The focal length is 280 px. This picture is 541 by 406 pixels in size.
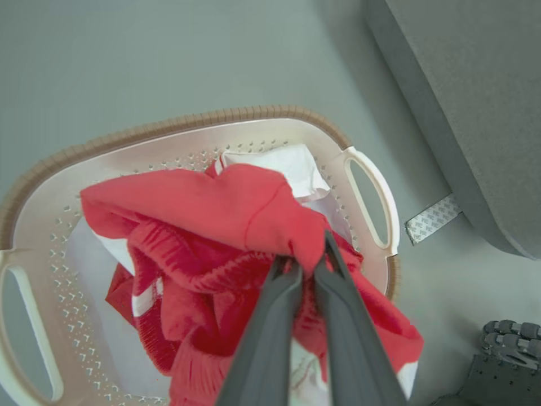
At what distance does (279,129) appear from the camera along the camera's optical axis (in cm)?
27.8

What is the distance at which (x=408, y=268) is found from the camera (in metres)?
0.422

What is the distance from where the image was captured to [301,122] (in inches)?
10.71

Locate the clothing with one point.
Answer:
[205, 197]

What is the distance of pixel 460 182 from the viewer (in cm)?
39.1

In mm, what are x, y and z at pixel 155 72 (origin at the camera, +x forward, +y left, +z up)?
(406, 160, 183)

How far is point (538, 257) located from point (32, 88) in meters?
0.704

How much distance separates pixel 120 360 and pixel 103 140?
0.219 metres

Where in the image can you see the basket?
[43,214]

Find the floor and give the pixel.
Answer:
(110, 56)

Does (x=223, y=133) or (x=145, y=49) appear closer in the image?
(x=223, y=133)

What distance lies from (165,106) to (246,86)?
12.2 centimetres

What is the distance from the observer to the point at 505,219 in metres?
0.335

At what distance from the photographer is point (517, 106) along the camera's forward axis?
0.279 m

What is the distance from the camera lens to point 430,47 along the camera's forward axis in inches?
13.72

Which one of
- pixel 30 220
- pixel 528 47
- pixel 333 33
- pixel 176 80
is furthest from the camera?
pixel 333 33

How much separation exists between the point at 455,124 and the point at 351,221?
224 millimetres

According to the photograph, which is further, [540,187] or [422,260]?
[422,260]

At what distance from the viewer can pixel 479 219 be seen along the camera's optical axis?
38.5 cm

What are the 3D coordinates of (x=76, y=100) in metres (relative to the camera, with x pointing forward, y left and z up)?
(0.373, 0.246, 0.130)

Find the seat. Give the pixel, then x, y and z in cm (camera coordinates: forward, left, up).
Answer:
(532, 113), at (26.7, -28.9, 10.1)
